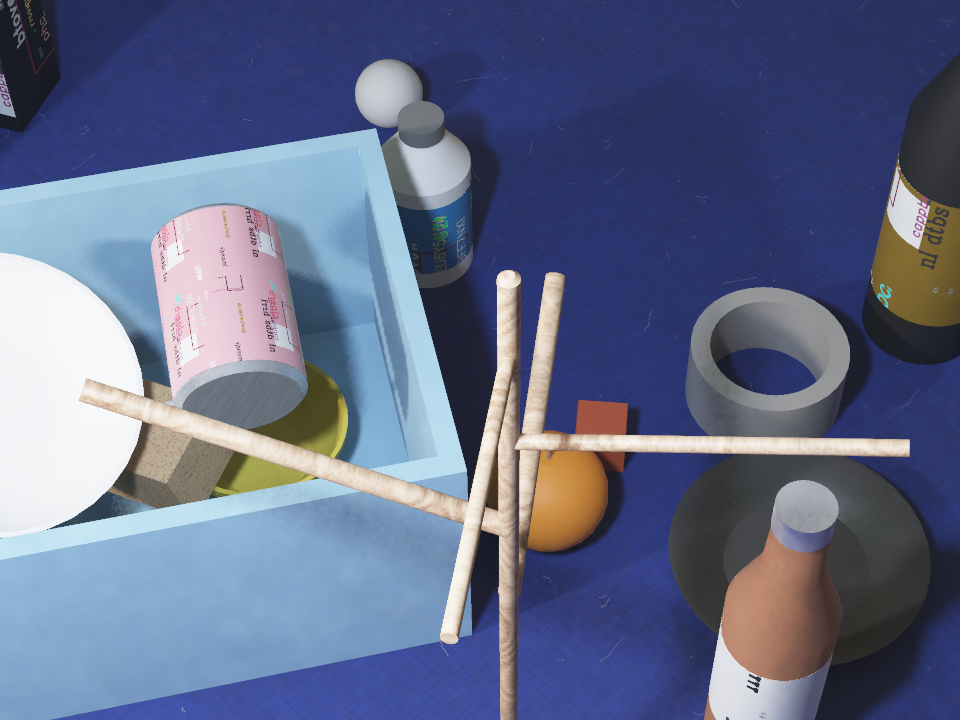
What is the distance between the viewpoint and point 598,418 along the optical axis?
45.47 inches

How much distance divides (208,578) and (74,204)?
0.836 ft

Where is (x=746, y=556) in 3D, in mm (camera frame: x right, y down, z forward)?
(162, 120, 1123)

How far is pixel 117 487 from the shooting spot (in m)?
1.105

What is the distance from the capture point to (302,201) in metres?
1.137

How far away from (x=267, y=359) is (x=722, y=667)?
0.292 metres

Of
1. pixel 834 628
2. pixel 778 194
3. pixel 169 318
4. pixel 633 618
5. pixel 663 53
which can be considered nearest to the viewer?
pixel 834 628

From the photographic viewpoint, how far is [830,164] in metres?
1.332

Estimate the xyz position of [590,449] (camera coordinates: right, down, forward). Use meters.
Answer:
(0.041, 0.033, 0.682)

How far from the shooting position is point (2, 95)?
1335mm

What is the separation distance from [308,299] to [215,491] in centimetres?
16.2

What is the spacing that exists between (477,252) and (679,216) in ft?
0.480

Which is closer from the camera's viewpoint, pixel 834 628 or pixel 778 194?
pixel 834 628

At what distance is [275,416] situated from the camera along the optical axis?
1034 millimetres

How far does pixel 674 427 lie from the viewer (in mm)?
1189

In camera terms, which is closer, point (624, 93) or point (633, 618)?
point (633, 618)

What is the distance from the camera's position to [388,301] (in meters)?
1.102
